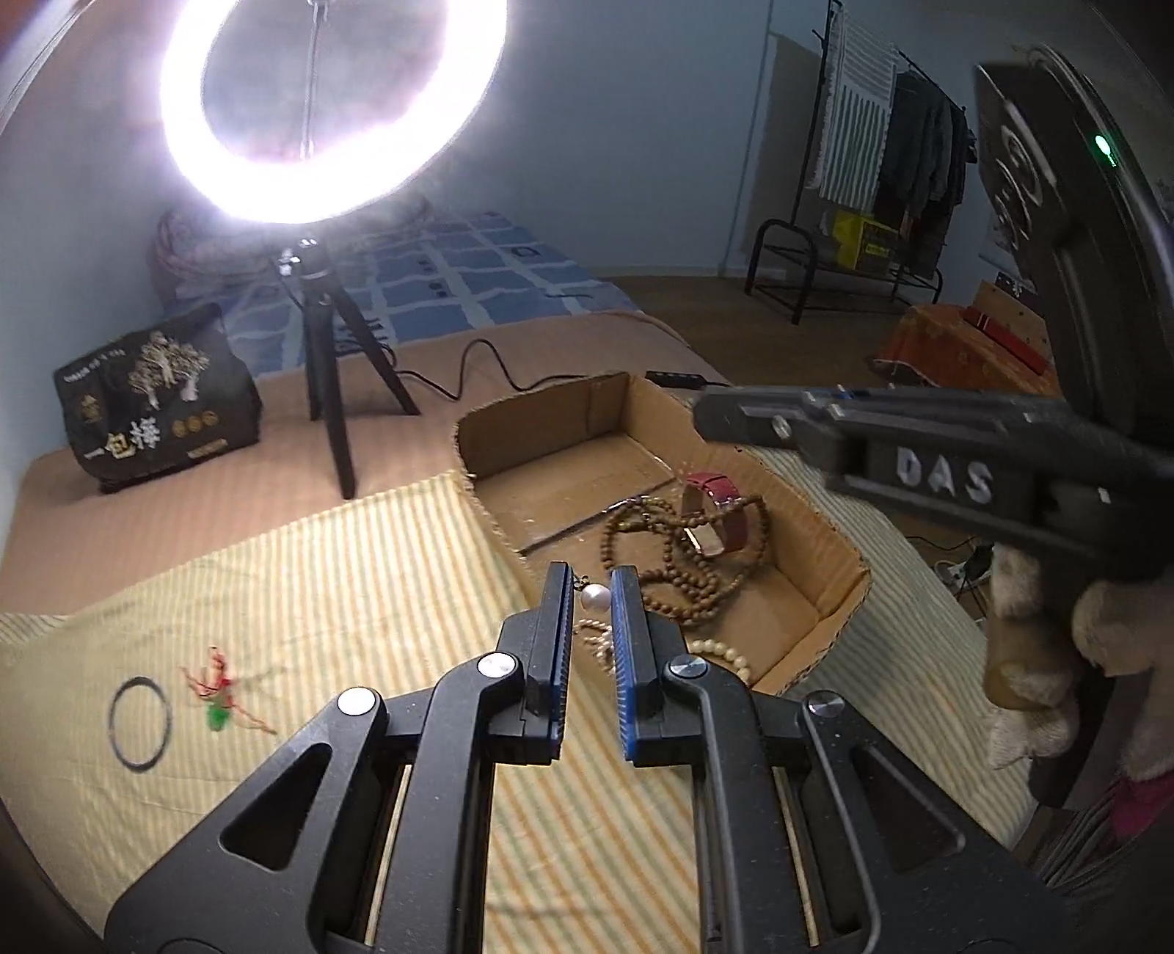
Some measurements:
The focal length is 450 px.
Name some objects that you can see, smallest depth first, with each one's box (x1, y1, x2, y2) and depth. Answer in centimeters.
brown bead necklace: [600, 495, 770, 629]; 27.1 cm
red strap watch: [682, 472, 749, 557]; 28.3 cm
black tripod: [280, 238, 420, 500]; 28.3 cm
cardboard box: [456, 374, 870, 693]; 36.1 cm
cardboard box: [833, 209, 899, 276]; 162.8 cm

